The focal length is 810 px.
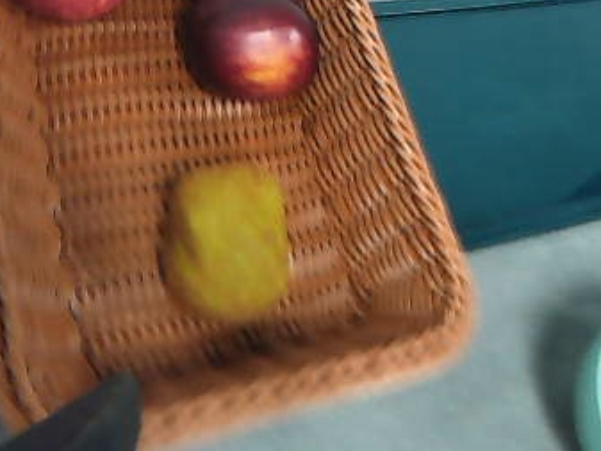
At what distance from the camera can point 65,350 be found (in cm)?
34.3

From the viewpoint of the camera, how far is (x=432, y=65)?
0.48 meters

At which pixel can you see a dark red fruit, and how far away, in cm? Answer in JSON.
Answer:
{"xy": [252, 36], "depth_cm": 37.8}

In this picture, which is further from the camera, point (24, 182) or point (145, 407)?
point (24, 182)

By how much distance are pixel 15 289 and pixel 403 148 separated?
176 millimetres

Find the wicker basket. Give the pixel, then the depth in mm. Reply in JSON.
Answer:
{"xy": [0, 232], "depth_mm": 317}

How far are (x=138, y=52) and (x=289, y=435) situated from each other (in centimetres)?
20.4

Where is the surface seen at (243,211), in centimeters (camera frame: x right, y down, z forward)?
(-2.4, -0.6, 34.6)

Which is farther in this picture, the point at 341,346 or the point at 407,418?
the point at 407,418

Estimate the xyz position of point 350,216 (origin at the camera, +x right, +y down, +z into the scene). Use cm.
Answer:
(2.5, -0.4, 40.4)

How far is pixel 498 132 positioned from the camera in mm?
475

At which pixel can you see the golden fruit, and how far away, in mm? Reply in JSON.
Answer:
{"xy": [227, 239], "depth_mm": 341}

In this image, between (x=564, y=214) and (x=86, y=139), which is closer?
(x=86, y=139)

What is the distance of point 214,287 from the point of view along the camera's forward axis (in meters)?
0.34

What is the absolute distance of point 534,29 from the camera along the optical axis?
518 mm

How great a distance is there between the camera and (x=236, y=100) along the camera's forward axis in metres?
0.42

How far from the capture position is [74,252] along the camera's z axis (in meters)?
0.37

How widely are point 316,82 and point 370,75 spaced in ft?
0.13

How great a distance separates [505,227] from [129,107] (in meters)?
0.21

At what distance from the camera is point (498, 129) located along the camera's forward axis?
47.6 cm
